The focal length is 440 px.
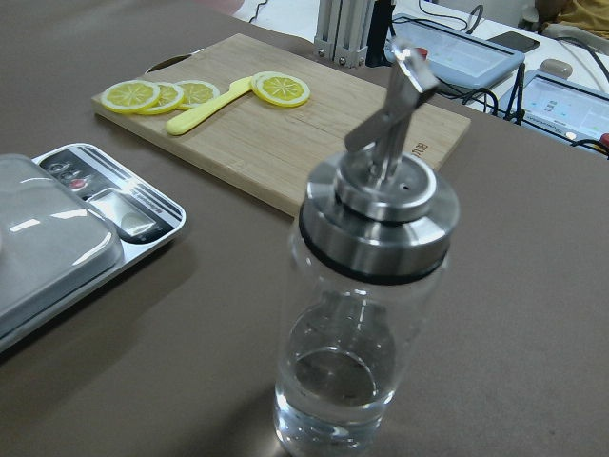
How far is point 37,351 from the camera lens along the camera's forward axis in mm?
266

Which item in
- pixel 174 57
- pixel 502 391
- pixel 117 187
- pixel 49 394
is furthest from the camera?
pixel 174 57

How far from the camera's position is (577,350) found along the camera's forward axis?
0.990 feet

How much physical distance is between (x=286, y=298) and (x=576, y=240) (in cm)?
32.0

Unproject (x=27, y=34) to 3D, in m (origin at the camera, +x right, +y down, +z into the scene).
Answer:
(-0.362, -0.250, 0.569)

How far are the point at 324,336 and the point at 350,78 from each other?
1.395 feet

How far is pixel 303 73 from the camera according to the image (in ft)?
1.72

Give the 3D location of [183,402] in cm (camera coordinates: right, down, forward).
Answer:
(-7.0, 10.1, 25.3)

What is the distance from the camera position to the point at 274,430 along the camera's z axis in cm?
24.6

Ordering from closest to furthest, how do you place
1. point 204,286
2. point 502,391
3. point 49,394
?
point 49,394
point 502,391
point 204,286

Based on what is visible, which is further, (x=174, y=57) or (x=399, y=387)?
(x=174, y=57)

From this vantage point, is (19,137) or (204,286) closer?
(204,286)

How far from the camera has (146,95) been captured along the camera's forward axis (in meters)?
0.44

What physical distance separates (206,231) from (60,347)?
0.421 ft

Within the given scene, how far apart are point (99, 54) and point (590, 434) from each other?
61.5 centimetres

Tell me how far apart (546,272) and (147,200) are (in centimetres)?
31.9

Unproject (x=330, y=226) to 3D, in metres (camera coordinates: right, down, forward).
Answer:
(0.008, 0.000, 0.133)

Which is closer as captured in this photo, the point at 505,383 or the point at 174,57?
the point at 505,383

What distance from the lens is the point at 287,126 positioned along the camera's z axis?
43.9 centimetres

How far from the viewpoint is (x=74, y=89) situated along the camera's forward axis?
483mm

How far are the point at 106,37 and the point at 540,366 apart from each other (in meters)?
0.62

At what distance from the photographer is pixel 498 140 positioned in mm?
488

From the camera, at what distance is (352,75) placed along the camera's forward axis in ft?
1.84
